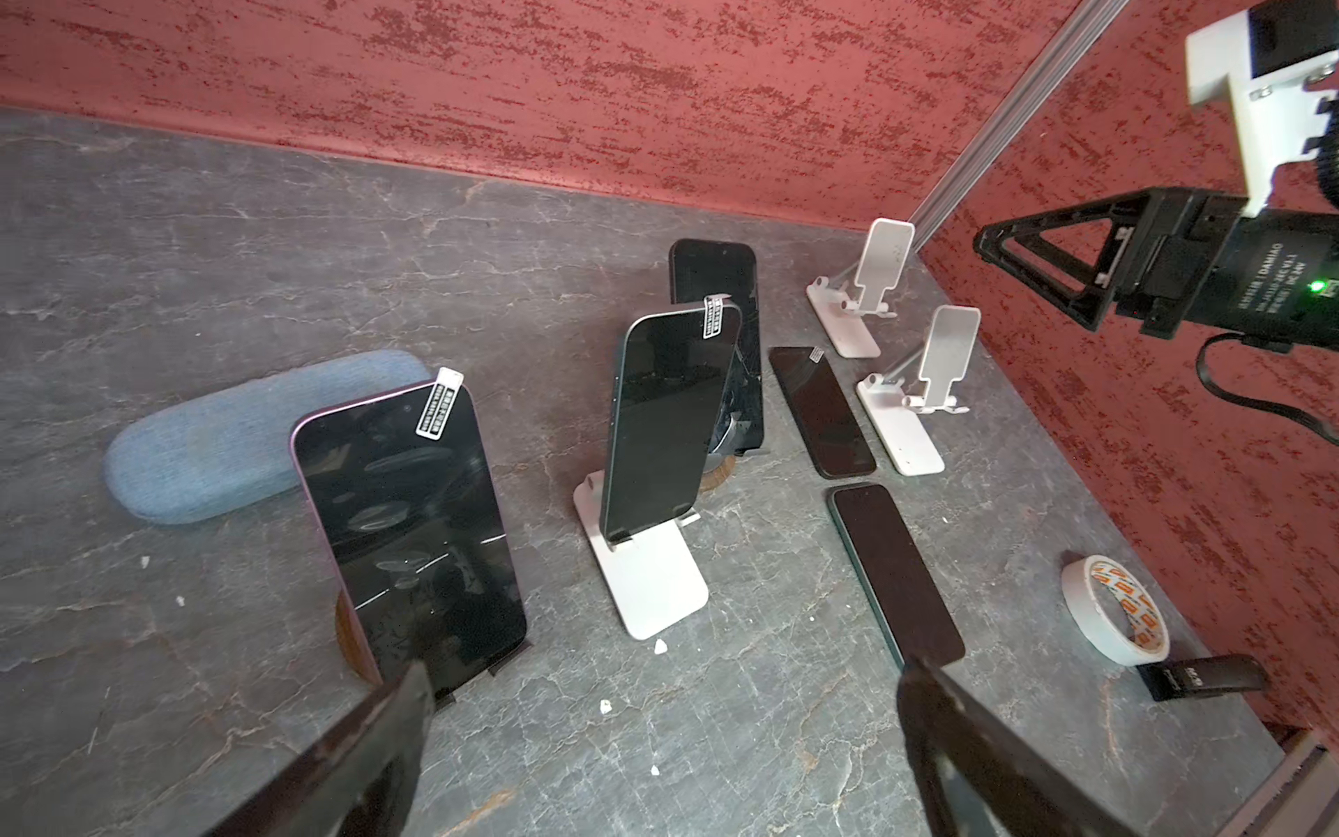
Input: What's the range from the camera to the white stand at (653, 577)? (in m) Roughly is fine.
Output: 0.33 m.
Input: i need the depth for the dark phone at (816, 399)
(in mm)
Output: 492 mm.
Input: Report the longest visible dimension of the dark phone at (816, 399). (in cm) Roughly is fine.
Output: 15 cm.
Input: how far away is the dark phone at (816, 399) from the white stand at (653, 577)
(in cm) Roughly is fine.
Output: 26 cm.
